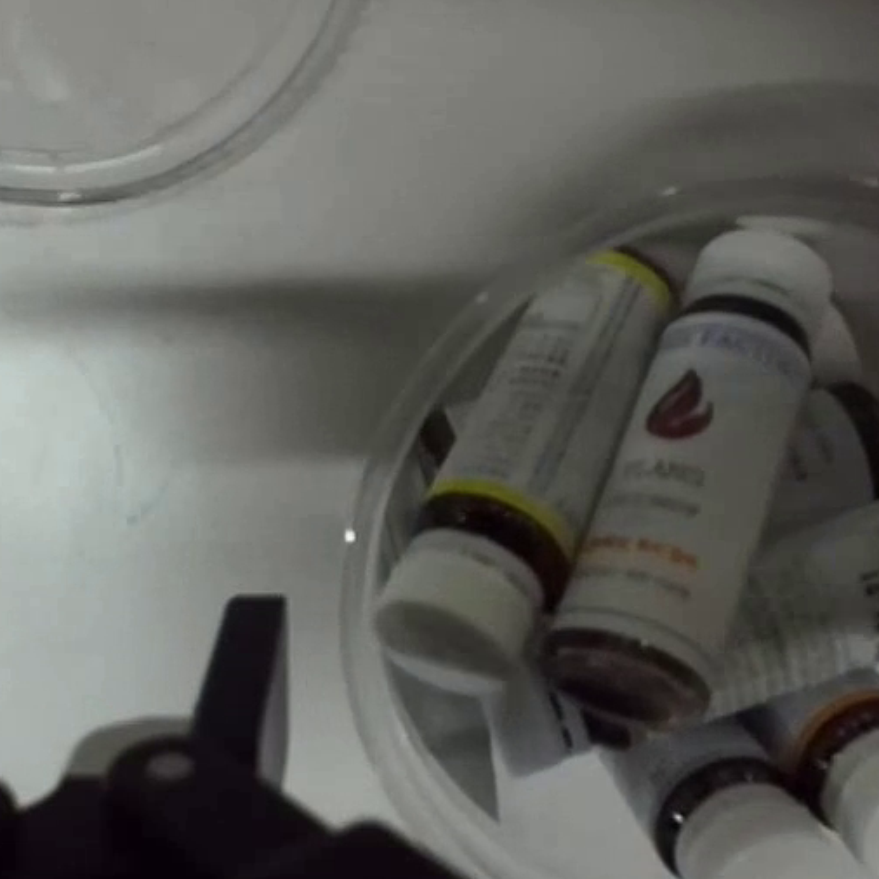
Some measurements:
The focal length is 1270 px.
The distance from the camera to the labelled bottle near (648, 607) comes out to 17.1 centimetres.
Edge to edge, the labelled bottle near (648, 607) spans 2.3 centimetres.
